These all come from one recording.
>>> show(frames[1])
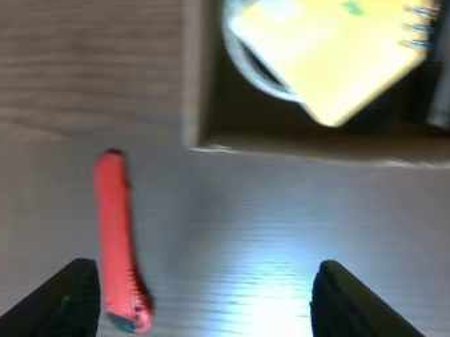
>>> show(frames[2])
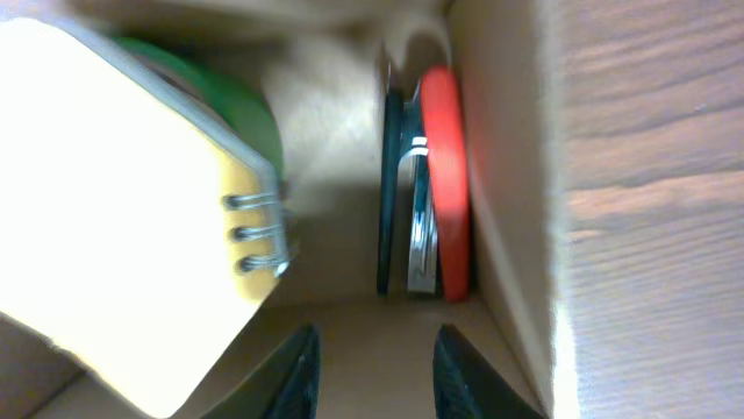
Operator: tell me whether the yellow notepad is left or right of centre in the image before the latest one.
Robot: right
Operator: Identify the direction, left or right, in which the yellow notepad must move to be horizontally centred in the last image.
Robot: right
